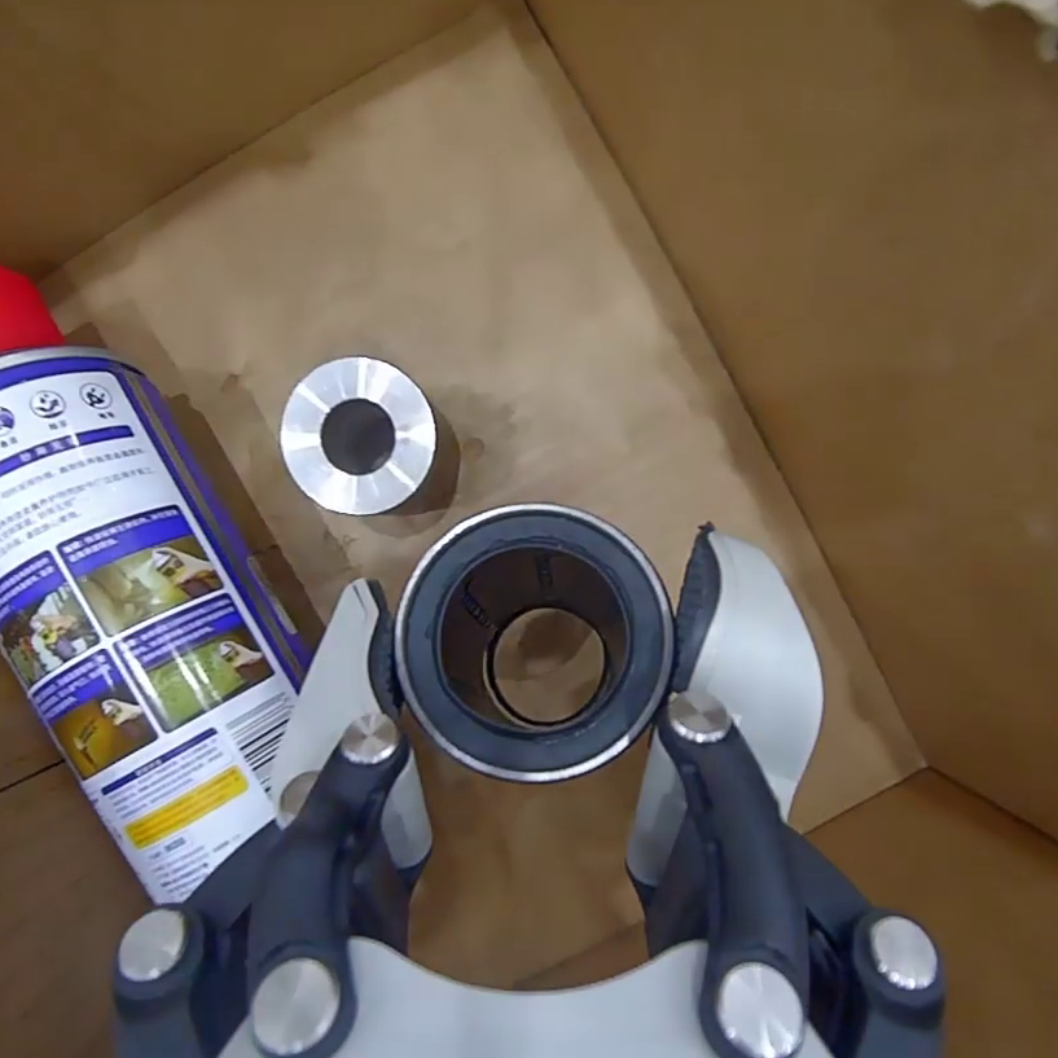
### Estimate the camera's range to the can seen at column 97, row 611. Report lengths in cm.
approximately 14 cm

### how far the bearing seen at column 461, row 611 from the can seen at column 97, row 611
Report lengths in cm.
approximately 9 cm

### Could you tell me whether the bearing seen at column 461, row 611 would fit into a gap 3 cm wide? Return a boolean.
false

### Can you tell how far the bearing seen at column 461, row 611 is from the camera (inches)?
approximately 5 in

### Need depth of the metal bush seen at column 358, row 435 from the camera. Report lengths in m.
approximately 0.15 m

